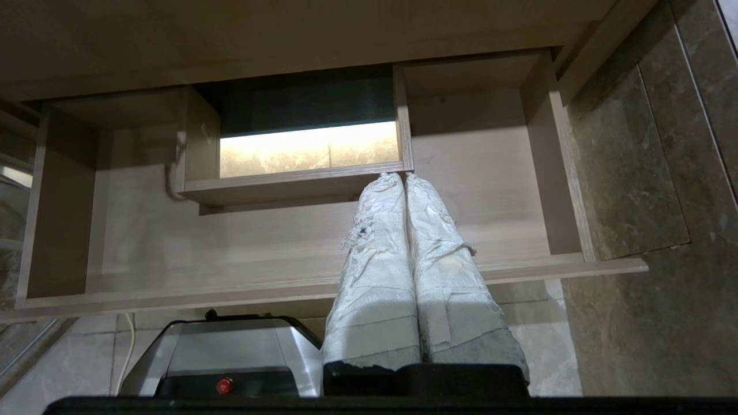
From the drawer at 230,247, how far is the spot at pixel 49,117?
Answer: Straight line: 389 millimeters.
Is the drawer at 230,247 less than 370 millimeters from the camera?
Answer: no
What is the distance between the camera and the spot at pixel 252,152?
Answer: It's 782 millimeters away.
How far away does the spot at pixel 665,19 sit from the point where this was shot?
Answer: Approximately 509 millimeters.
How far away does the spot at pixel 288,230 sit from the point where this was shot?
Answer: 705 millimeters or so.
